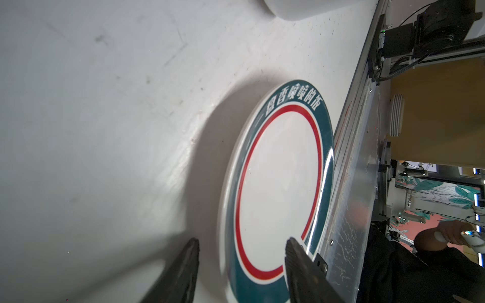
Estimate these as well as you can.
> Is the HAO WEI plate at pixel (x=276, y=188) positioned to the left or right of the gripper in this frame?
right
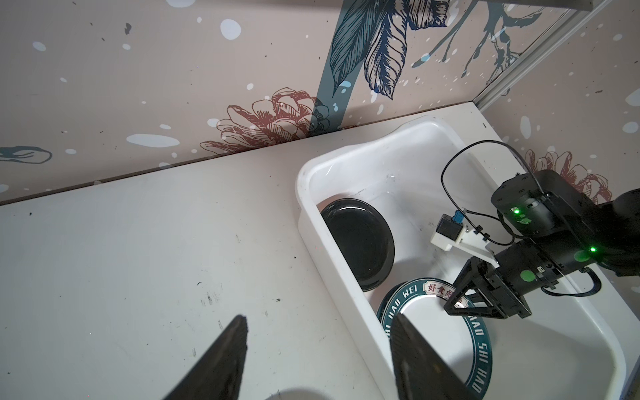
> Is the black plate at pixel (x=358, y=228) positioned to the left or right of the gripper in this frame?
right
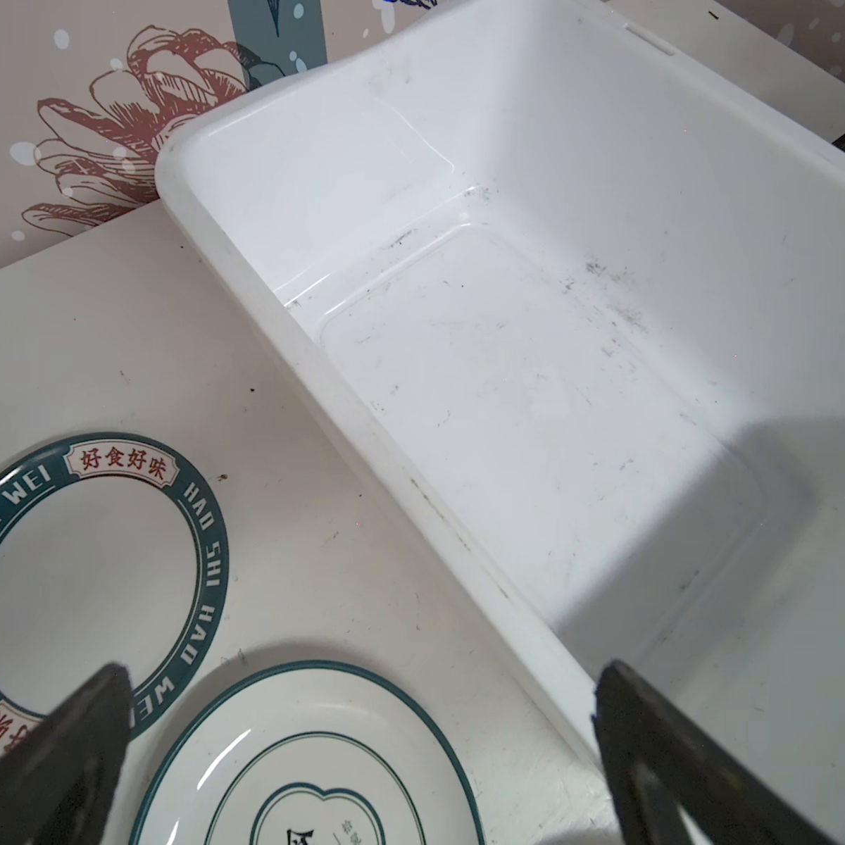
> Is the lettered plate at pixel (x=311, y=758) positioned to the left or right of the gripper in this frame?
left
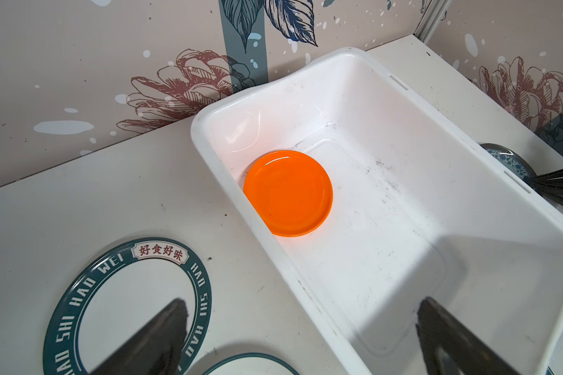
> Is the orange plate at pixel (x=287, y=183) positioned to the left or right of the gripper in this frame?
left
